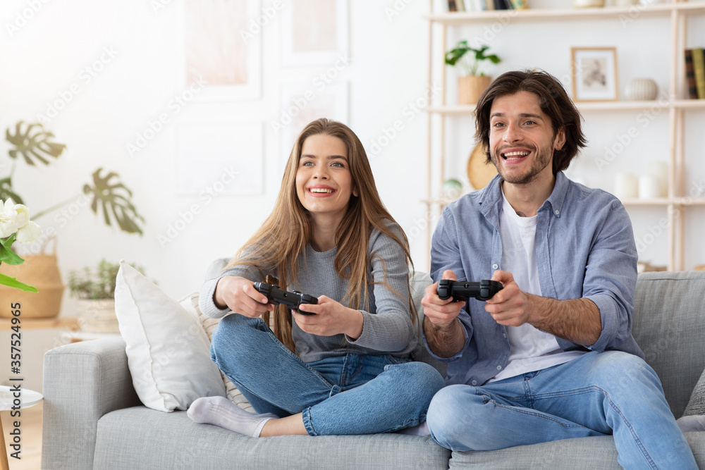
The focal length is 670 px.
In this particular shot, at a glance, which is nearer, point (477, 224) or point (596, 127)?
point (477, 224)

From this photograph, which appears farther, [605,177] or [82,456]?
[605,177]

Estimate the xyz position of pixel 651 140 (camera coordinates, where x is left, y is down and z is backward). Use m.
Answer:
(-1.43, -0.45, -3.20)

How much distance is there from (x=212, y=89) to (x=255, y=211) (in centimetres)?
69

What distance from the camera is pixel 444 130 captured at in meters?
3.38

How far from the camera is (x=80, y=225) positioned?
3666mm

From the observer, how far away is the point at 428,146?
10.8 ft

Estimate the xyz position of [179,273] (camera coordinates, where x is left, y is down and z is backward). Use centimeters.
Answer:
(94, 21, -362)

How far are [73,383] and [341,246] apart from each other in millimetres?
733

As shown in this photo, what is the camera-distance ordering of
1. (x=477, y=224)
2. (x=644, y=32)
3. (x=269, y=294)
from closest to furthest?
(x=269, y=294), (x=477, y=224), (x=644, y=32)

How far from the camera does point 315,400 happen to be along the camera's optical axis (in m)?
1.56

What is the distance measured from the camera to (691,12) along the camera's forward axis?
10.0 feet

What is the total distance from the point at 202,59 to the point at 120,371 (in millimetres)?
2302

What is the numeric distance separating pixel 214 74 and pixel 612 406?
2.85 metres

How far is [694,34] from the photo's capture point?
312cm

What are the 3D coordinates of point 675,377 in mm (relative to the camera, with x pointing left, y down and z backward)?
(-812, 359, -1685)

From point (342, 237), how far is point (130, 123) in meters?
2.31

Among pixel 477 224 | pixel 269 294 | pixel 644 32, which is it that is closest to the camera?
pixel 269 294

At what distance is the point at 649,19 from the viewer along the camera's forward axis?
3.17m

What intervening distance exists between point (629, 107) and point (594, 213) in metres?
1.72

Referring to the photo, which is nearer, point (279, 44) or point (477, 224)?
point (477, 224)

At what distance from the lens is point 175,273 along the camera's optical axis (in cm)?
362

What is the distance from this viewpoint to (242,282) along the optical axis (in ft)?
4.94
